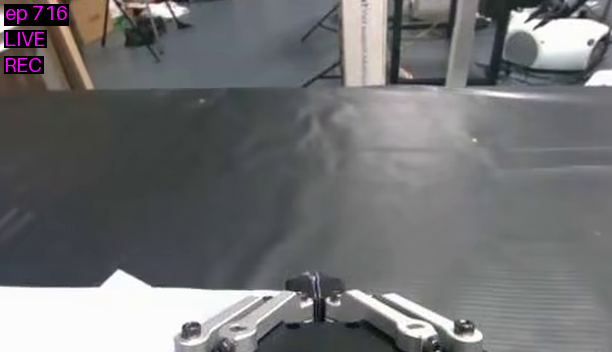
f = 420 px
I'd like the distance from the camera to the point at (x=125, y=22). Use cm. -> 407.9 cm.
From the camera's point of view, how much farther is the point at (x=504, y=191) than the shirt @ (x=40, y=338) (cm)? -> 8.3 cm.
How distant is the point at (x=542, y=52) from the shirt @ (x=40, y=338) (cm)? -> 261.9 cm.
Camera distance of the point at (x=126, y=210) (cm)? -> 31.3 cm.
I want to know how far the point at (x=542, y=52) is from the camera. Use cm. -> 228.1 cm.
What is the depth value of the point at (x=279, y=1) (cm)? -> 441.7 cm.
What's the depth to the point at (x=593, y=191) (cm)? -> 29.7 cm.
